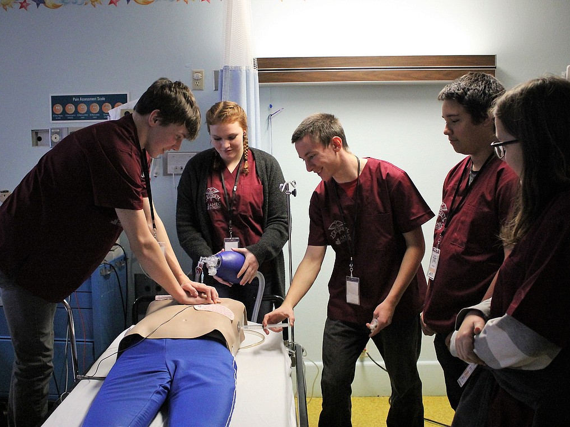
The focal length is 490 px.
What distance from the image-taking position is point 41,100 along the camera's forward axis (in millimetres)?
3061

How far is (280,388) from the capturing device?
1.63m

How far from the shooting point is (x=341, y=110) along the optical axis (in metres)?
2.96

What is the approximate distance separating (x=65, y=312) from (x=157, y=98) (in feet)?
5.07

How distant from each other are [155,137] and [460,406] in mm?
1344

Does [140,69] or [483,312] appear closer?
[483,312]

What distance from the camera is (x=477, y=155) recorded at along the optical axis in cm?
159

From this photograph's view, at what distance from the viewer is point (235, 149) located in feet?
7.78

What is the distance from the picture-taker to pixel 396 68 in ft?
9.35

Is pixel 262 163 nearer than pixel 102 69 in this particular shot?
Yes

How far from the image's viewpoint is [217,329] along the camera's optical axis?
68.2 inches

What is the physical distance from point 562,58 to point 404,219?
1.82 meters

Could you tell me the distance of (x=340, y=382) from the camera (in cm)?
184

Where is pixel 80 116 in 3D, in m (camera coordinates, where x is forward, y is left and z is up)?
(3.05, 1.27, 0.60)

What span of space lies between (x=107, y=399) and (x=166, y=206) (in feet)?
5.82

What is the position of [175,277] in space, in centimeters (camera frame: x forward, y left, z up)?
(206, 46, -27)

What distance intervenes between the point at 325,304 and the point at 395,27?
1.73 m

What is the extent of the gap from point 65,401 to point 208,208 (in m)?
1.09

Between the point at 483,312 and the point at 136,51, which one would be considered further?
the point at 136,51

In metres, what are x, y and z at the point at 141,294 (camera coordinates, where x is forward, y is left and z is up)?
(2.98, 0.87, -0.49)

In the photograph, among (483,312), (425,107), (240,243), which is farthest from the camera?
(425,107)

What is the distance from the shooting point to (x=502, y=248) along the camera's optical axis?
1497 mm

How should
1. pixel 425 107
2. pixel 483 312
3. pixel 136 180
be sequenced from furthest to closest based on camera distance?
1. pixel 425 107
2. pixel 136 180
3. pixel 483 312
